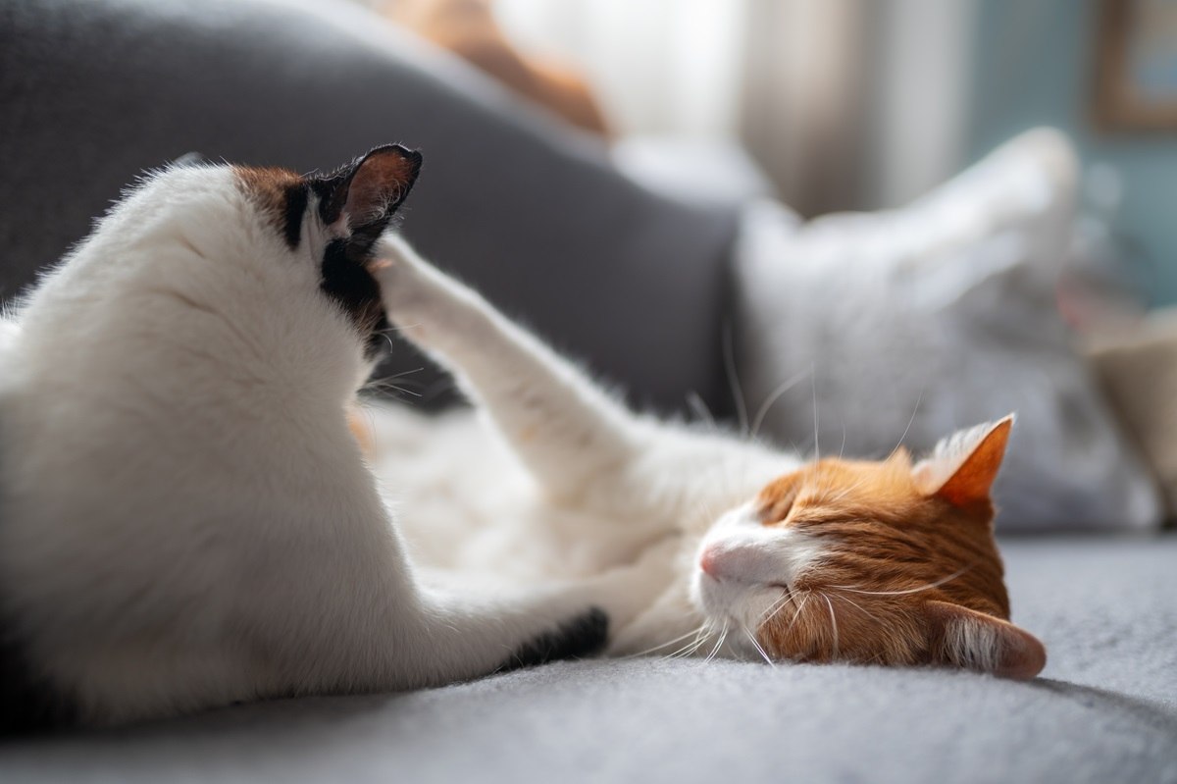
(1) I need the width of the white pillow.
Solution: 37.0 centimeters
